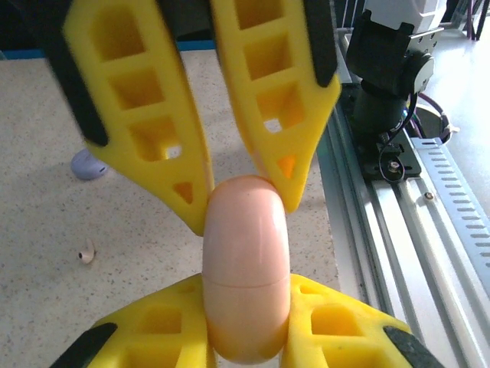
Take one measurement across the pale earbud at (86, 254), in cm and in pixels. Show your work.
Actual size ≈ 2.1 cm
Edges: (82, 261), (93, 245)
Apparent size = √((93 - 82)² + (261 - 245)²) = 19 px
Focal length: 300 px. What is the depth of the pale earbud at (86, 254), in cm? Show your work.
Distance = focal length · actual size / apparent size = 300 · 2.1 / 19 = 33.2 cm
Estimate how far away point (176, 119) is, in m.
0.069
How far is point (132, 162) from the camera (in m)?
0.070
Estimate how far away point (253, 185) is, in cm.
7.0
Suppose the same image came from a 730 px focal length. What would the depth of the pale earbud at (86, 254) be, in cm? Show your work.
Distance = focal length · actual size / apparent size = 730 · 2.1 / 19 = 80.7 cm
